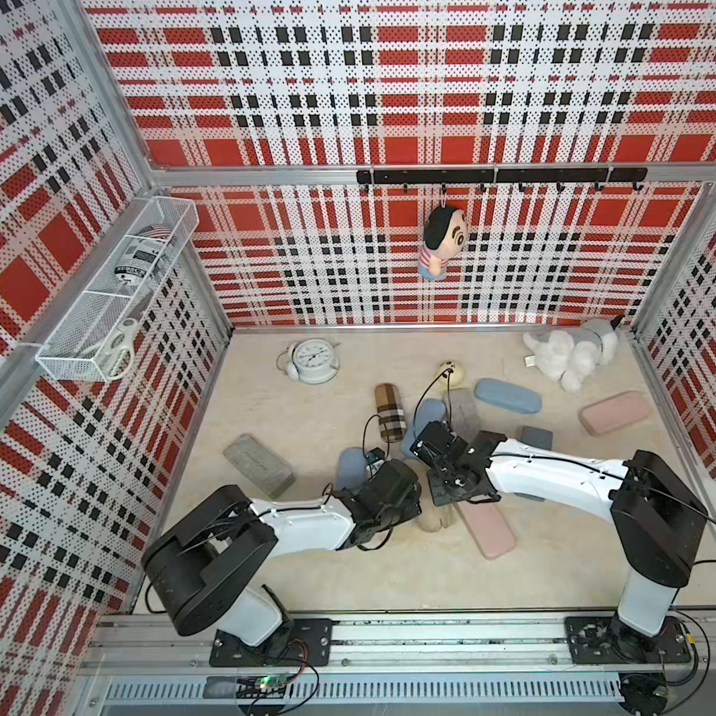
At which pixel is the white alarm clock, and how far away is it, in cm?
(314, 361), 110.7 cm
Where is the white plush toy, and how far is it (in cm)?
(567, 360), 106.7 cm
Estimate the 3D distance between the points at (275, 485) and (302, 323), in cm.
53.0
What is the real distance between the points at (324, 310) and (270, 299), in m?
0.149
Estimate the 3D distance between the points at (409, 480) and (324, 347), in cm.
53.6
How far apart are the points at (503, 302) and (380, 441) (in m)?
0.546
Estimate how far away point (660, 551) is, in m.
0.454
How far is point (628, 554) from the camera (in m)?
0.493
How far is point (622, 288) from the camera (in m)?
1.184
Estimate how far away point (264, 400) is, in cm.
108.8
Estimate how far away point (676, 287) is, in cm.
111.7
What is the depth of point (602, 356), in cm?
110.3
